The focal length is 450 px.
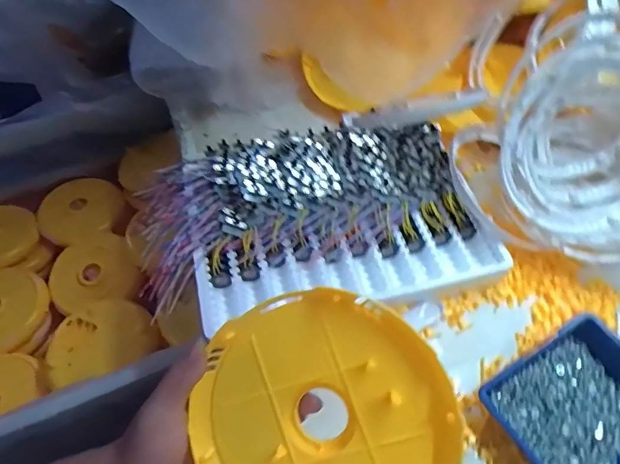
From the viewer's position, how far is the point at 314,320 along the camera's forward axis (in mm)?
324

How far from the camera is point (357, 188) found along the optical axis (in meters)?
0.551

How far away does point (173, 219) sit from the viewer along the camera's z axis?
537 mm

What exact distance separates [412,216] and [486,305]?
130 millimetres

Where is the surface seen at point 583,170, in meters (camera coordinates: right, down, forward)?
(0.333, -0.075, 0.561)

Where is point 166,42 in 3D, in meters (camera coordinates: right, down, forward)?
(-0.193, -0.254, 0.597)

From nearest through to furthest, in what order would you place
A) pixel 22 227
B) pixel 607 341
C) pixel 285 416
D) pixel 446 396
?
pixel 446 396
pixel 285 416
pixel 607 341
pixel 22 227

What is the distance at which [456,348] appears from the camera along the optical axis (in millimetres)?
491

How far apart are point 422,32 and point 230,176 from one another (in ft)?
1.153

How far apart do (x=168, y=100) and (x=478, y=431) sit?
632mm

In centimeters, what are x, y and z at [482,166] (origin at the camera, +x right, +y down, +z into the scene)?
(23.8, -9.1, 63.0)

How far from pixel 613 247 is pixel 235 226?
414 mm

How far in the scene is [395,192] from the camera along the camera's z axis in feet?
1.803

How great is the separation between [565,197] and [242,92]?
450mm

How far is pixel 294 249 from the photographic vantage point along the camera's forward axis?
0.522 meters

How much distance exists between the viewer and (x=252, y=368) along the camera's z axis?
326 mm

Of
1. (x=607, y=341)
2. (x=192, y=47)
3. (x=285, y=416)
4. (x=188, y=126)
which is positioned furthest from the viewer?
(x=188, y=126)

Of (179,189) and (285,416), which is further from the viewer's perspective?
(179,189)

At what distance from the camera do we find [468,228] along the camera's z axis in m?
0.545

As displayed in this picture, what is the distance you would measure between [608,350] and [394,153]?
0.312m

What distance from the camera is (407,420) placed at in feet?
0.999

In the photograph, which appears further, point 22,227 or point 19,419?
point 22,227

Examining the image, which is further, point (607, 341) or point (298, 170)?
point (298, 170)
